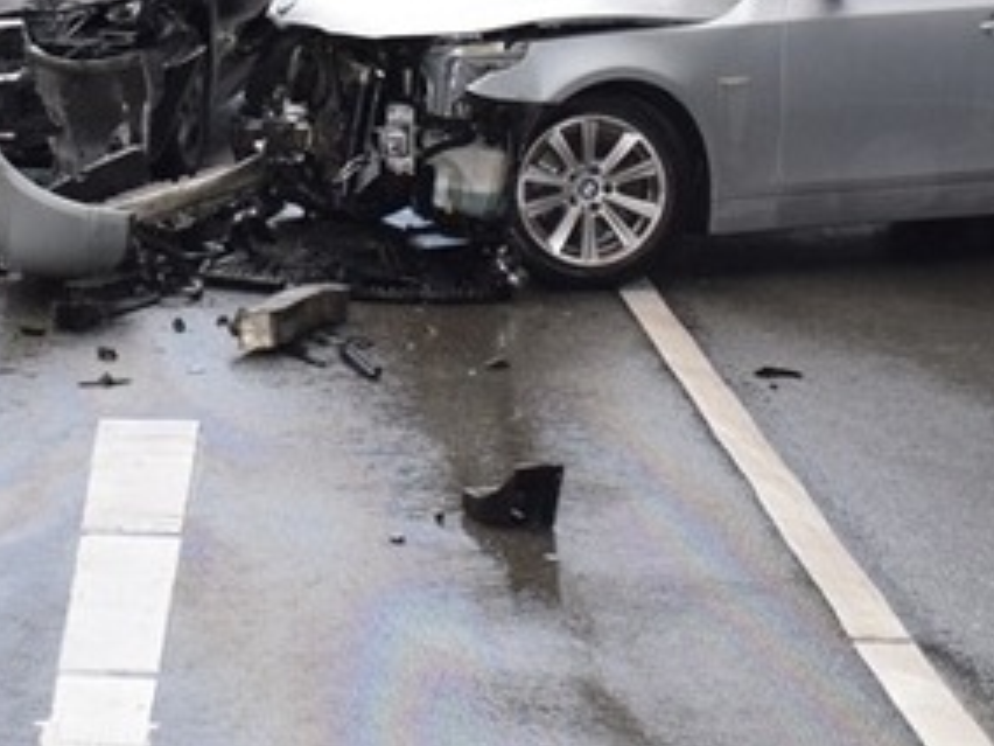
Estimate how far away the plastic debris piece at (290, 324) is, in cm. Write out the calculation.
Endpoints: (234, 340), (348, 292)
Real size ≈ 38.2 cm
Size in pixels = √((348 − 234)² + (340 − 292)²) = 124 px
Focal length ≈ 3000 px
Depth = focal length × real size ÷ size in pixels = 3000 × 38.2 ÷ 124 = 924.2 cm
